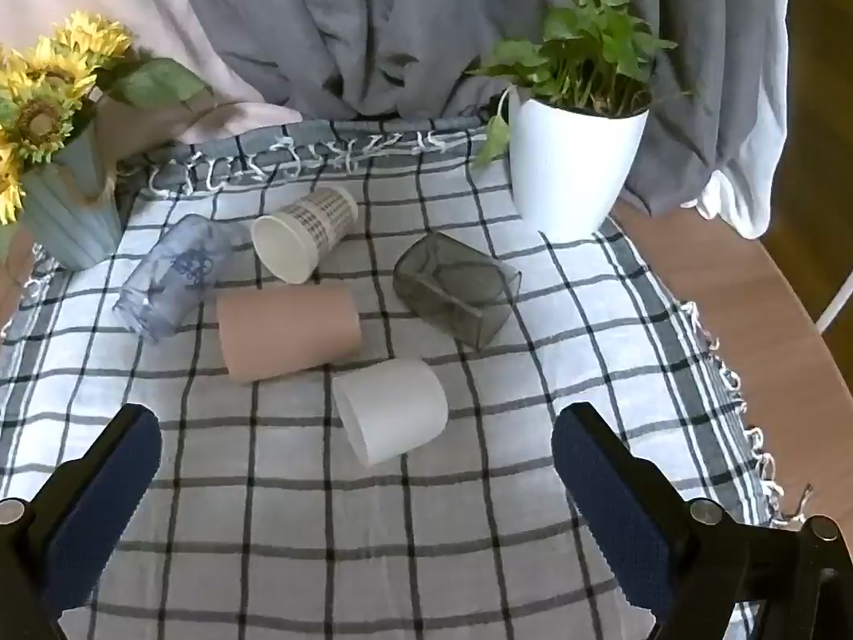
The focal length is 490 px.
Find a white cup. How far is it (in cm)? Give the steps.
Position in the image: (390, 405)
Endpoints: (375, 364), (409, 451)
Apparent size = sqrt((409 - 375)**2 + (451 - 364)**2) = 93 px
True size ~ 6.3 cm
Distance = focal length * true size / apparent size = 490 * 6.3 / 93 = 33.2 cm
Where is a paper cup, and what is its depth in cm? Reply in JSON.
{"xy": [288, 240], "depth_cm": 44.5}
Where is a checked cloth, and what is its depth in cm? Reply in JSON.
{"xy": [292, 592], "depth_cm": 27.6}
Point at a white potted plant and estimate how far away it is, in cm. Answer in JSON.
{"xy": [580, 96], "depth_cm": 41.8}
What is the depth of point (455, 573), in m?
0.276
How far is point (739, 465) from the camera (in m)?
0.283
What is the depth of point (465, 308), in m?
0.384
